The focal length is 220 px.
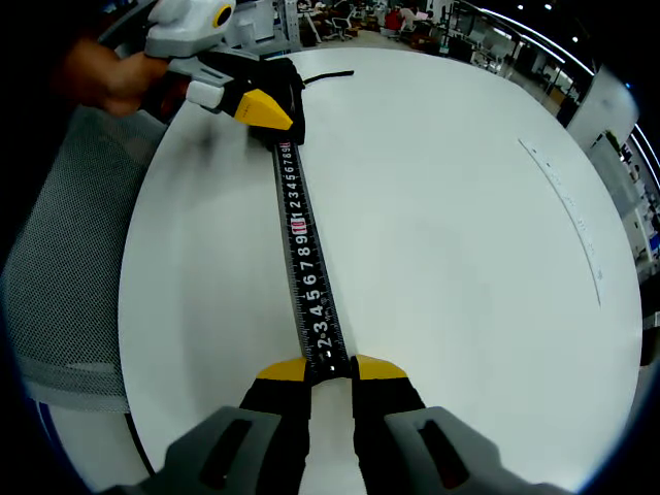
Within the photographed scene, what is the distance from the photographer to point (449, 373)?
0.12 metres

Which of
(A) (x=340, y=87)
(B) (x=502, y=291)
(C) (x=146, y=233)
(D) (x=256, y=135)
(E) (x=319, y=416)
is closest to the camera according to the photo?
(E) (x=319, y=416)

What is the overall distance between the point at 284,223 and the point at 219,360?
108mm

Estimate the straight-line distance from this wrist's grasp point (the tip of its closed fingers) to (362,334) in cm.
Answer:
1.9

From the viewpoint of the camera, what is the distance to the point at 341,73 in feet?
0.89

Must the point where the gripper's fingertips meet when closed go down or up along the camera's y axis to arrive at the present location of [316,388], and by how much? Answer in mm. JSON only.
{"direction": "down", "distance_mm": 21}

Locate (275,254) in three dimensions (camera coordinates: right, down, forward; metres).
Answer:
(-0.041, -0.001, 0.153)

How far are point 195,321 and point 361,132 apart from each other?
234mm

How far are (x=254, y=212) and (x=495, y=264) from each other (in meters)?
0.20

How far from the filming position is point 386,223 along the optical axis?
161 mm

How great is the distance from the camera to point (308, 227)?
0.472 ft

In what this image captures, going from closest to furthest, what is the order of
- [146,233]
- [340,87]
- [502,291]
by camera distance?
[502,291]
[146,233]
[340,87]

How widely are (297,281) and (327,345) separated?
0.04 m

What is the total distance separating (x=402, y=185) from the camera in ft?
0.57

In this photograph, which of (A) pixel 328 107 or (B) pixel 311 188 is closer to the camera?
(B) pixel 311 188

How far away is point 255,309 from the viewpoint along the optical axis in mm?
137

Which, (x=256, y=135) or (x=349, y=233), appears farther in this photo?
(x=256, y=135)

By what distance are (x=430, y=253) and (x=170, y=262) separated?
0.21m

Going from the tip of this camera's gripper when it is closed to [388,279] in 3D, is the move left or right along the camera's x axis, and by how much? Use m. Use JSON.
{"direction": "right", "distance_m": 0.033}

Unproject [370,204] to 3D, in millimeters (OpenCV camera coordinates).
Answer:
(29, -40, 167)

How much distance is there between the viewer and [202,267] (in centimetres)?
15.0

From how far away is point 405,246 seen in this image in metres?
0.15

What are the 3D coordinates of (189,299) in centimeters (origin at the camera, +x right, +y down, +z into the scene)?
(-11.2, 3.4, 14.0)

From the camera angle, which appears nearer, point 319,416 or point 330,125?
point 319,416

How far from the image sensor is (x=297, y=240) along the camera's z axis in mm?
139

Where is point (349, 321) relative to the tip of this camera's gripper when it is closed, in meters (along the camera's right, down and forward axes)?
(0.006, -0.020, 0.009)

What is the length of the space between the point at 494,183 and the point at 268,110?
0.23m
